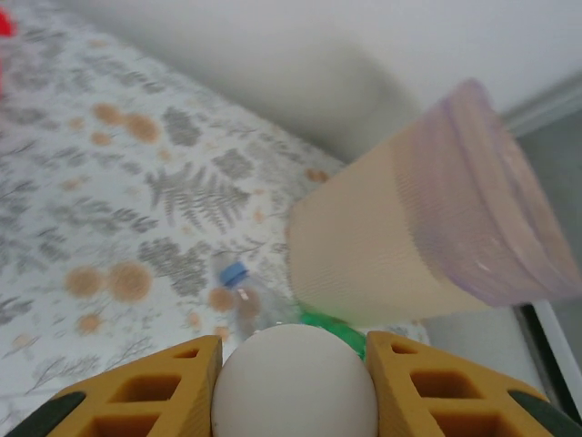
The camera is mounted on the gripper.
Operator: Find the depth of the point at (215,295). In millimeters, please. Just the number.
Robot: 418
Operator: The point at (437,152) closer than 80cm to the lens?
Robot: Yes
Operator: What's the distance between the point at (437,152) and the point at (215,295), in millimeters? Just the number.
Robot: 295
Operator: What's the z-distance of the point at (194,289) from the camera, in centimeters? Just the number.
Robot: 40.1
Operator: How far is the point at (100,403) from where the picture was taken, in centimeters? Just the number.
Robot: 6.1
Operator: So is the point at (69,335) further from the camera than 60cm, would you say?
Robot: No
